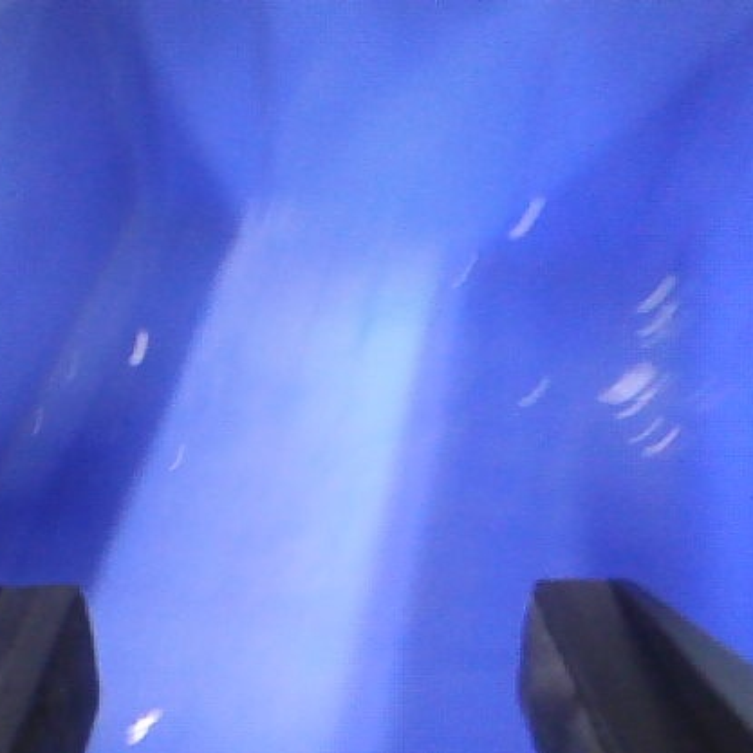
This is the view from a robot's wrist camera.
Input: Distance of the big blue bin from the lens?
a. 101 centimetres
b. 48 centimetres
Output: b.
